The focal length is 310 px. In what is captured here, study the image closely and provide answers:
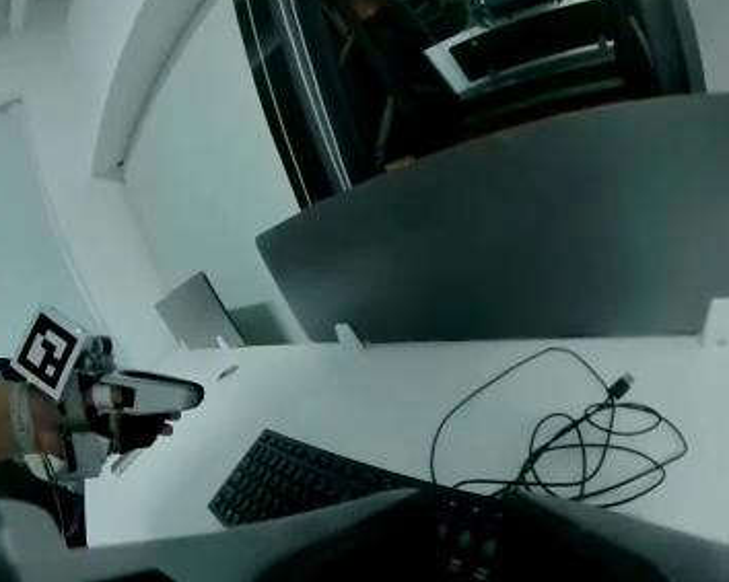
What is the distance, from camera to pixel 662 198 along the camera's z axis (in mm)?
187

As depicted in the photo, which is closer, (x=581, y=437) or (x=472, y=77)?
(x=581, y=437)

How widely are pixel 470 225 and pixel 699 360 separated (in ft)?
0.956

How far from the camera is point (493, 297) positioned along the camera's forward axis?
13.92 inches

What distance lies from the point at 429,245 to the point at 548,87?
1.148 meters

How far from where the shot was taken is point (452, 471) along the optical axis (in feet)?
0.806

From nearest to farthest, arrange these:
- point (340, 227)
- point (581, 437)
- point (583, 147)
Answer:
point (581, 437) → point (583, 147) → point (340, 227)

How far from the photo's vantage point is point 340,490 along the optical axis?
0.857ft

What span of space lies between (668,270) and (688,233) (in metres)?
0.043

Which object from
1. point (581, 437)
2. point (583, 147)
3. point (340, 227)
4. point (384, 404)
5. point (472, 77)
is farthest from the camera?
point (472, 77)

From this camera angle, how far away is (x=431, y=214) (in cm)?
35.6

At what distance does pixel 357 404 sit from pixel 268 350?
0.470 m

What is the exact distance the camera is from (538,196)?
0.874 ft

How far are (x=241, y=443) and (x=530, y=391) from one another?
445mm

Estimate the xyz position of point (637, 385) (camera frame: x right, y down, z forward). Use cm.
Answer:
(25.5, 8.7, 20.9)

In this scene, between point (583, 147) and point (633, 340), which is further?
point (633, 340)

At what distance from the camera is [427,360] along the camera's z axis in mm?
434

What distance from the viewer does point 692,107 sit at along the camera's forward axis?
0.142 metres

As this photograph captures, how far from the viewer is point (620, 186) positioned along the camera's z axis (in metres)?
0.209

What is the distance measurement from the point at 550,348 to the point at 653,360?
124mm

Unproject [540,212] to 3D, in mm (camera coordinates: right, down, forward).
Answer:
(167, -83, 272)

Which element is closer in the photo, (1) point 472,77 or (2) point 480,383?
(2) point 480,383

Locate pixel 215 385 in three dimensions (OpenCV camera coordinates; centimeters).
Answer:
(-38.6, 22.4, 78.3)
